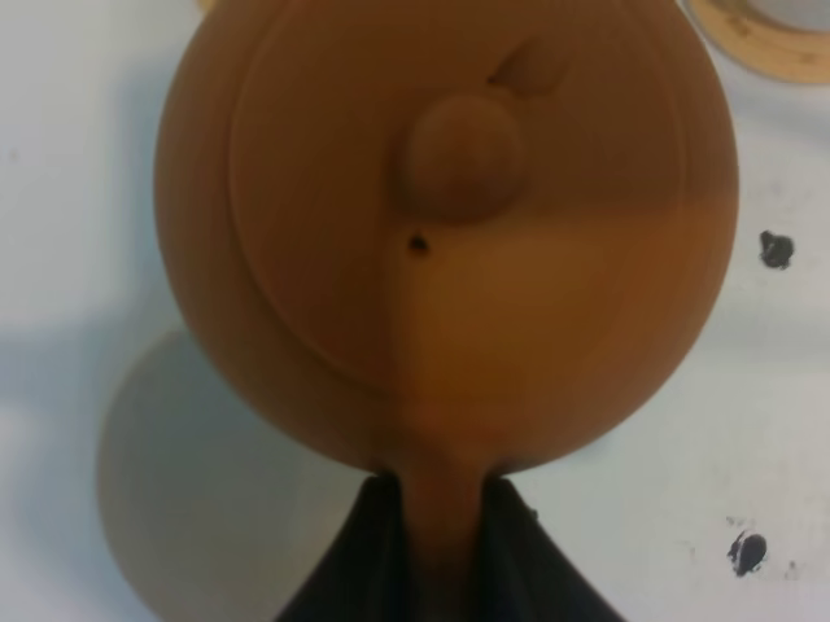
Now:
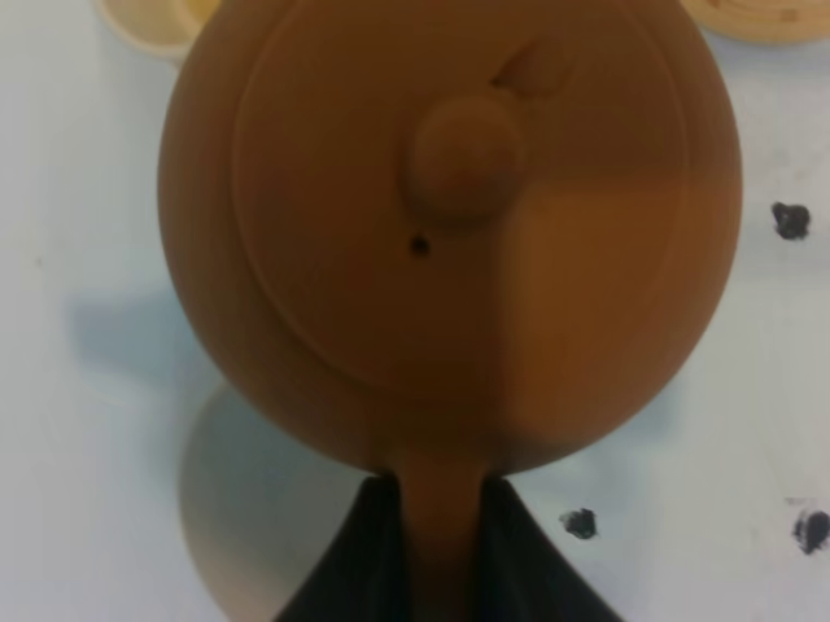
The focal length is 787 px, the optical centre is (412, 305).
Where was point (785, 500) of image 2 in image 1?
[726, 519]
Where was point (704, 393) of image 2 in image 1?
[667, 405]
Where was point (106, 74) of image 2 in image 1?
out of view
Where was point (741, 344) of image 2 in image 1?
[709, 362]
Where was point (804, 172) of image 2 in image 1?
[796, 207]
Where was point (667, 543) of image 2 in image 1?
[604, 551]
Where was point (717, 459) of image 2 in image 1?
[668, 472]
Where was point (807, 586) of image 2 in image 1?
[733, 607]
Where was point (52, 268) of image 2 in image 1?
out of view
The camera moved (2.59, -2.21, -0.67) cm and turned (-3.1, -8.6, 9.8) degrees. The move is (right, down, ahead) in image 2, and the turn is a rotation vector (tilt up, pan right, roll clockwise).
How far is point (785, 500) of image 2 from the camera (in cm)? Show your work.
In image 1: (726, 519)
Lens distortion: small
Without the rotation = (726, 519) rotated by (3.1, 8.6, -9.8) degrees = (899, 418)
Parallax in x = 899 - 785 = 114 px
Pixels from centre = 899 - 412 = 487 px
Depth = (focal length * move right - pixels from centre * move ahead) / parallax = (787 * 2.59 - 487 * (-0.67)) / 114 = (2038.33 - (-326.29)) / 114 = 2364.62 / 114 = 20.7 cm
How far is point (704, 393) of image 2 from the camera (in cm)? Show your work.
In image 1: (667, 405)
Lens distortion: small
Without the rotation = (667, 405) rotated by (3.1, 8.6, -9.8) degrees = (814, 309)
Parallax in x = 814 - 704 = 110 px
Pixels from centre = 814 - 412 = 402 px
Depth = (focal length * move right - pixels from centre * move ahead) / parallax = (787 * 2.59 - 402 * (-0.67)) / 110 = (2038.33 - (-269.34)) / 110 = 2307.67 / 110 = 21.0 cm
